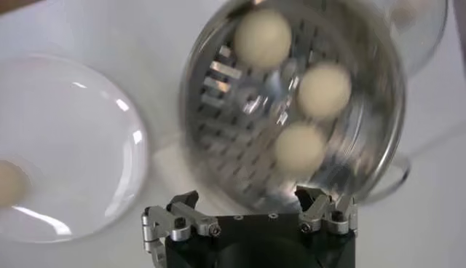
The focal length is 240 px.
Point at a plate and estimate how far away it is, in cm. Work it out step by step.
Location: (73, 136)
Edges: (73, 62), (73, 239)
Apparent size = 239 − 62 = 177 px
Physical size ≈ 32.1 cm
Depth = focal length × physical size ÷ apparent size = 240 × 32.1 ÷ 177 = 43.5 cm
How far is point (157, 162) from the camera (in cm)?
47.3
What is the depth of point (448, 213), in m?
0.677
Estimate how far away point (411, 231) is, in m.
0.671
